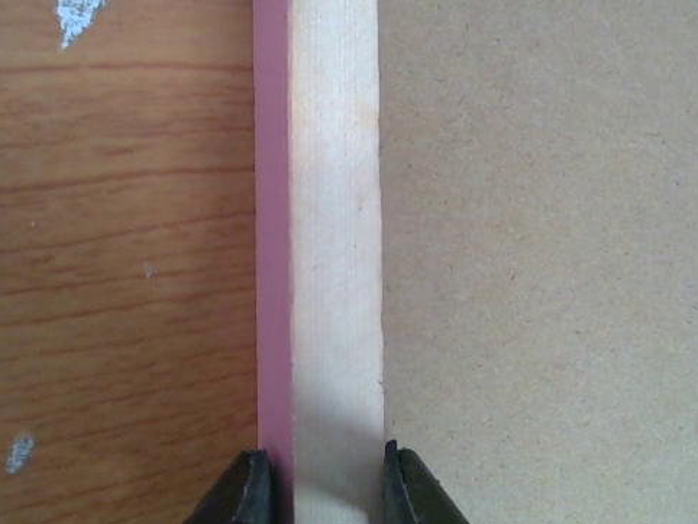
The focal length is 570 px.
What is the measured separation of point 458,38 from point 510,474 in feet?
0.278

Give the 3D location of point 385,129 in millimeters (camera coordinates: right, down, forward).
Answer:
(6, -24, 103)

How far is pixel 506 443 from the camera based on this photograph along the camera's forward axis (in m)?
0.111

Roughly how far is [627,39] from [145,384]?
0.403 ft

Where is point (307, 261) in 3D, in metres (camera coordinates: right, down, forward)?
(-0.006, 0.000, 0.083)

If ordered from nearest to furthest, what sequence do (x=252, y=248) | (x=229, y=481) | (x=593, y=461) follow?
(x=229, y=481) → (x=252, y=248) → (x=593, y=461)

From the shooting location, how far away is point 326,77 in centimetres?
8.6

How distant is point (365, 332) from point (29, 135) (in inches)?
2.37

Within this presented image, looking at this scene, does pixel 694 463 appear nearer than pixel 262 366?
No

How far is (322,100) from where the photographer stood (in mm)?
85

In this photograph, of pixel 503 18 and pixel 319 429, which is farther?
pixel 503 18

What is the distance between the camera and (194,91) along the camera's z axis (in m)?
0.096

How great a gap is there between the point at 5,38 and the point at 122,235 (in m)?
0.035

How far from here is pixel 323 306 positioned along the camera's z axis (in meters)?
0.084

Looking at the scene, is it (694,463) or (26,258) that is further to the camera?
(694,463)

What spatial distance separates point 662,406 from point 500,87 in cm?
8.0

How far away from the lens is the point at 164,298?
0.305ft

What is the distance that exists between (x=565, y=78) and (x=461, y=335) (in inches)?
2.29

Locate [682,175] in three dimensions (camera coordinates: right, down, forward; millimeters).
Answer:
(77, -20, 134)

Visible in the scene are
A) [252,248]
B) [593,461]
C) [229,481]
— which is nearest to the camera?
[229,481]

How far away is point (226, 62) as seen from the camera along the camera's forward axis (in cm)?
9.9

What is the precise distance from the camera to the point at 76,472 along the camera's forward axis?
0.283ft

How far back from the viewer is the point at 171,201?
0.094 m
